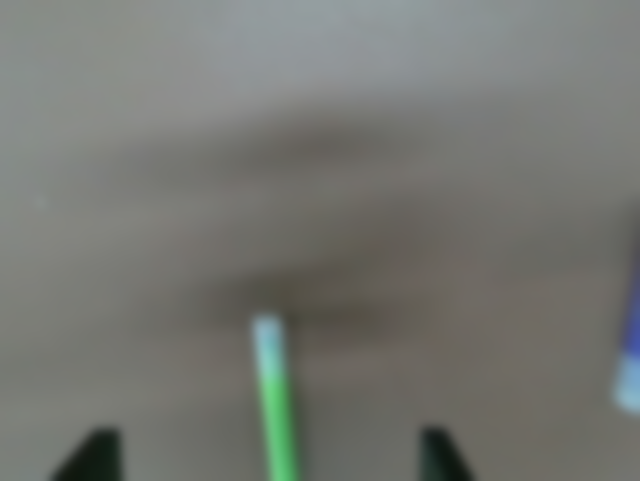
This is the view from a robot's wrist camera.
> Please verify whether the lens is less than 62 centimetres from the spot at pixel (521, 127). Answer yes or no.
Yes.
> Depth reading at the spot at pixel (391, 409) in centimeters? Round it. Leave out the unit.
31
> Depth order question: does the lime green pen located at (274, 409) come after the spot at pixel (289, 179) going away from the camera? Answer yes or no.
Yes.
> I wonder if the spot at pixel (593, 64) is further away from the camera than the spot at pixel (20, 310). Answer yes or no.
No.
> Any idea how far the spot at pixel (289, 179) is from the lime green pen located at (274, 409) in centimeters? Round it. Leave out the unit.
14
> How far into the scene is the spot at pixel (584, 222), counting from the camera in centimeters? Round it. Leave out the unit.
27
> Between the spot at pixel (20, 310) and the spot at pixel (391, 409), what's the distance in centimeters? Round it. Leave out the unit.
23
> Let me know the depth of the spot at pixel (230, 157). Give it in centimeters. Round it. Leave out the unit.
26
